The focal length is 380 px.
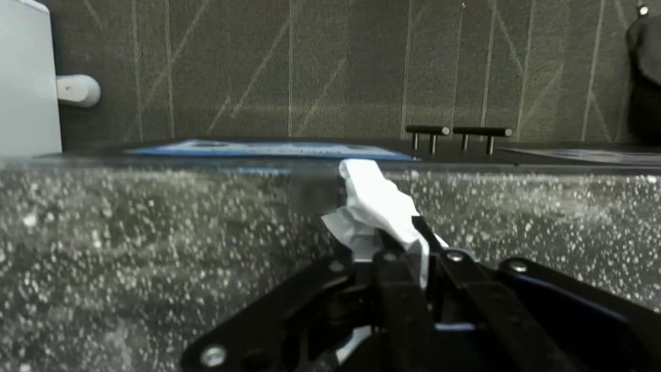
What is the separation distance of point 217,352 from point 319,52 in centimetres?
98.9

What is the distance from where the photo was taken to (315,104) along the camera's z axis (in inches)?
39.86

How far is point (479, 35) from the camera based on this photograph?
102.1 centimetres

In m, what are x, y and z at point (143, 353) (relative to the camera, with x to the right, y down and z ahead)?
(-0.094, 0.082, 0.189)

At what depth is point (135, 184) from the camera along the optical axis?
0.17 m

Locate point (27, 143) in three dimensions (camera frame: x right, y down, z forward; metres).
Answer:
(-0.652, -0.096, 0.812)

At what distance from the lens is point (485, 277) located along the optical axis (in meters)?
0.12

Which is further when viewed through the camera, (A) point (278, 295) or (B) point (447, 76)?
(B) point (447, 76)

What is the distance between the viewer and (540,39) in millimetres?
1037

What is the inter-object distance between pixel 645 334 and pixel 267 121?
97.4 cm

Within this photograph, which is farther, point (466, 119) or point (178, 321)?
point (466, 119)

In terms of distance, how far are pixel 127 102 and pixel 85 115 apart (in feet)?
0.36

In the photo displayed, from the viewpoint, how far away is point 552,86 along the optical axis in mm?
1064

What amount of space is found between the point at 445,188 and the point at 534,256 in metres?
0.06

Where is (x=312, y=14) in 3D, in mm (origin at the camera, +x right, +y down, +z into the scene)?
(-50, -447, 975)

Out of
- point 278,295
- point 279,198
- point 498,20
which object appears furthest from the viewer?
point 498,20

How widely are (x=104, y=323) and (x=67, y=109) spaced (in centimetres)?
99.4

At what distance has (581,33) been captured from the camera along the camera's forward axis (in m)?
1.04

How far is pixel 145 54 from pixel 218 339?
3.425ft

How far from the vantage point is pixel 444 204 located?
0.19m

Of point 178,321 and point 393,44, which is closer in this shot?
point 178,321

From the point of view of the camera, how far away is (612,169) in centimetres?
20.2

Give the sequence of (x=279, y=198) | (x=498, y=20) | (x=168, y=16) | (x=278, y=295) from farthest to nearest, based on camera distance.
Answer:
(x=498, y=20), (x=168, y=16), (x=279, y=198), (x=278, y=295)
